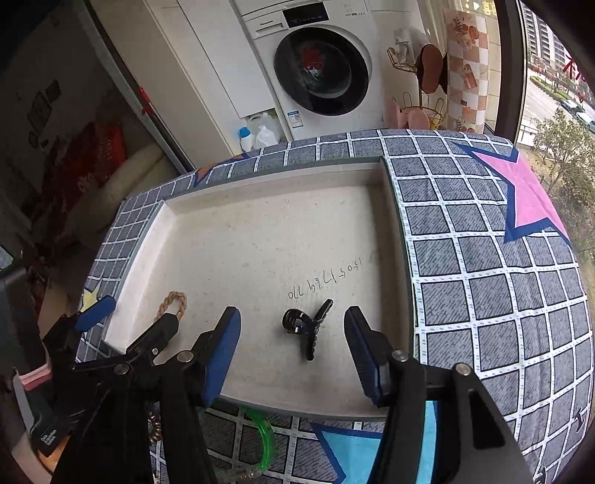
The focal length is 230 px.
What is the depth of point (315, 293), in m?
0.173
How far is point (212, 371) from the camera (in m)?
0.073
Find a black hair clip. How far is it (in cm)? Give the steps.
Position in the image: (296, 321)
Opposite edges: (283, 317), (318, 329)
Apparent size = sqrt((318 - 283)^2 + (329 - 317)^2) = 37 px
True size: about 2.5 cm
Depth = focal length * true size / apparent size = 230 * 2.5 / 37 = 15.5 cm
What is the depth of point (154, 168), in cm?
102.4
